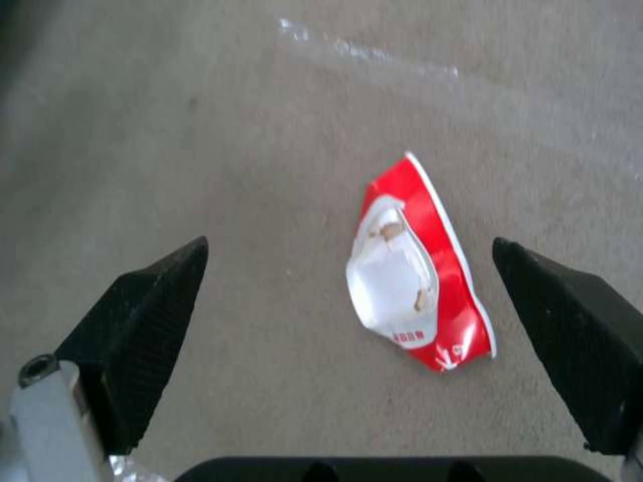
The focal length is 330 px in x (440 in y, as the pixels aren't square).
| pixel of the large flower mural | not in frame |
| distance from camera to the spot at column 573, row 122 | 41.0 cm |
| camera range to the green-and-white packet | not in this picture |
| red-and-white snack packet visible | yes |
